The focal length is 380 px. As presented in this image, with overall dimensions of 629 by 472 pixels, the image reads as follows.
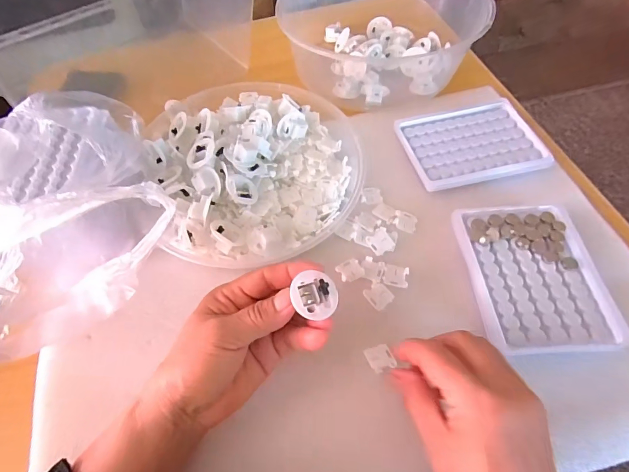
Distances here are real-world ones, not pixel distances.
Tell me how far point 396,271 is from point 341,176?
10.6 centimetres

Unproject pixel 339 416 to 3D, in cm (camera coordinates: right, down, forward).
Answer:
(1.7, 13.8, 29.4)

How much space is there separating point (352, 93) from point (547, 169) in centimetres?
22.2

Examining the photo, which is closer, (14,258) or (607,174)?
(14,258)

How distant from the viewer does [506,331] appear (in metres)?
0.31

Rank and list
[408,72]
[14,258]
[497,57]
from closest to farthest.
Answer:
[14,258] → [408,72] → [497,57]

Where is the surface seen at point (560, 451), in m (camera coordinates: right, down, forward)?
(0.169, 0.150, 0.283)

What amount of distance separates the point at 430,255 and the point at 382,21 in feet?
1.17

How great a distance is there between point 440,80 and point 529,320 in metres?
0.30

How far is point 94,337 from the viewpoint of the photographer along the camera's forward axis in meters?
0.31

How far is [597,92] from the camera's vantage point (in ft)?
5.25

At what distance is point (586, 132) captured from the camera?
1.47 metres

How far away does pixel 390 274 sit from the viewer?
1.134 feet

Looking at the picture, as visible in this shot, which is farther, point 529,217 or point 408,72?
point 408,72

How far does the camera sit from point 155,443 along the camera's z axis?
9.04 inches

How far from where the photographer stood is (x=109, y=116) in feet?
1.10

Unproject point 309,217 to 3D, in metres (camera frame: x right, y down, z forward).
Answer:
(-0.006, -0.017, 0.352)

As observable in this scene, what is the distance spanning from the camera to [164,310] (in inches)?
12.96

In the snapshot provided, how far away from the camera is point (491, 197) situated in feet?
1.27

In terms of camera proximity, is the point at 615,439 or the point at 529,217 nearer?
the point at 615,439

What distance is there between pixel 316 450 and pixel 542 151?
35.4 cm

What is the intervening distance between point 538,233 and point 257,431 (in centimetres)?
28.7

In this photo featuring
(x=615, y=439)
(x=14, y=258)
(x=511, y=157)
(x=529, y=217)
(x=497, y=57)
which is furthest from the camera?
(x=497, y=57)
